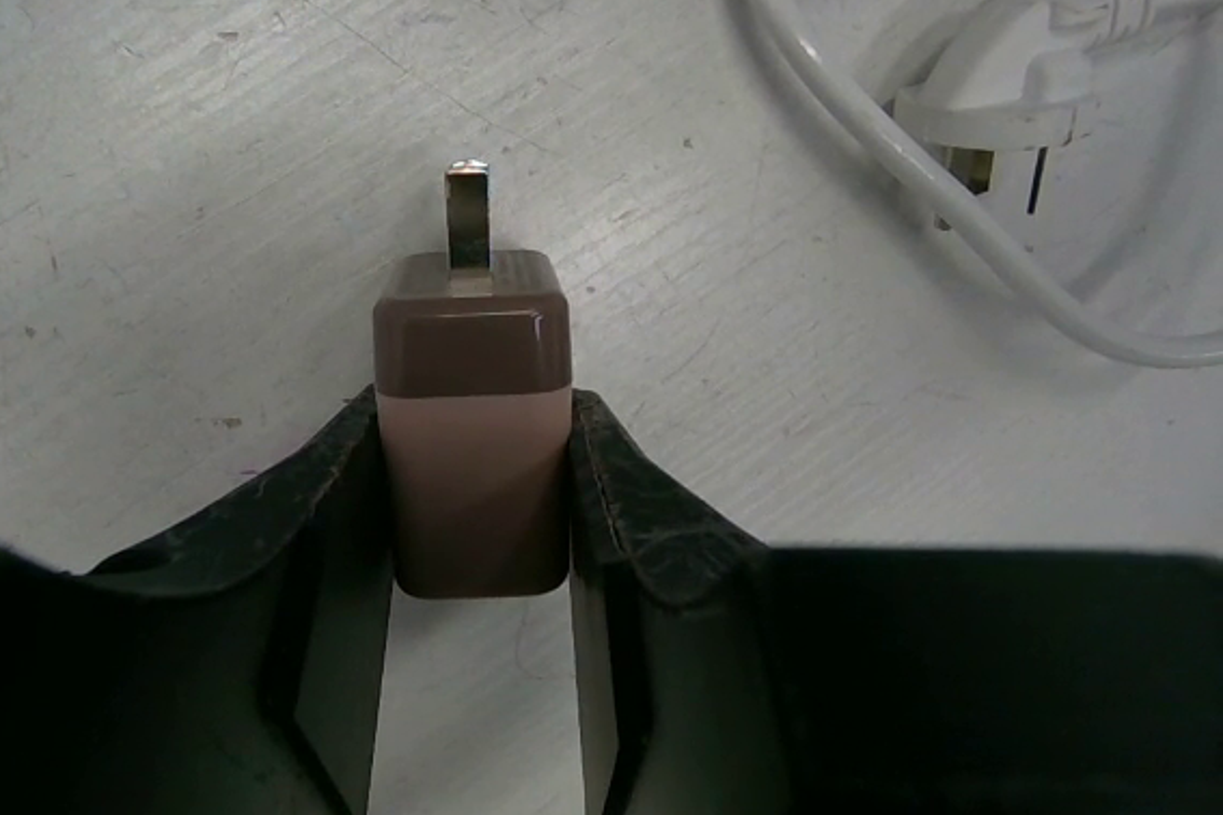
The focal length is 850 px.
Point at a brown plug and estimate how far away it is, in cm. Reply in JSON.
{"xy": [473, 322], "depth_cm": 11.1}
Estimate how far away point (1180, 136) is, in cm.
19.2
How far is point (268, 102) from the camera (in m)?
0.138
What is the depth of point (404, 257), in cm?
14.9
